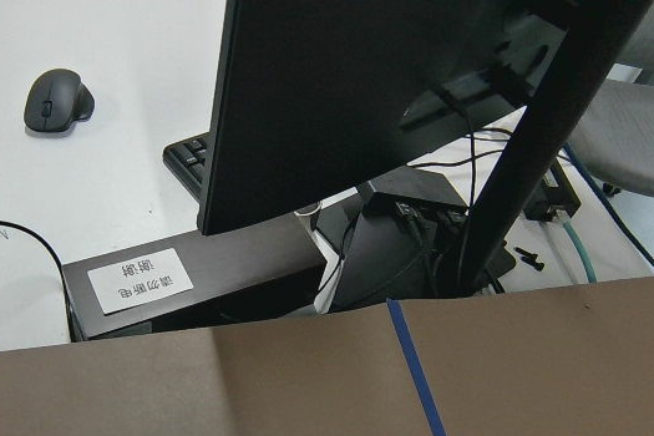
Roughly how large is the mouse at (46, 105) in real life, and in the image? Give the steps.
Physical size ≈ 8.3 cm
Edges: (24, 117), (83, 86)
Apparent size = √((83 - 24)² + (117 - 86)²) = 67 px
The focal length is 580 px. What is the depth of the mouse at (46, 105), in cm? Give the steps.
Distance = focal length × physical size / apparent size = 580 × 8.3 / 67 = 71.9 cm
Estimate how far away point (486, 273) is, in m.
0.618
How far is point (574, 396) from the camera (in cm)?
44.6
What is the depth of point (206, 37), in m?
0.859
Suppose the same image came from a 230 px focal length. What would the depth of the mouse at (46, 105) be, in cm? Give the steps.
Distance = focal length × physical size / apparent size = 230 × 8.3 / 67 = 28.5 cm
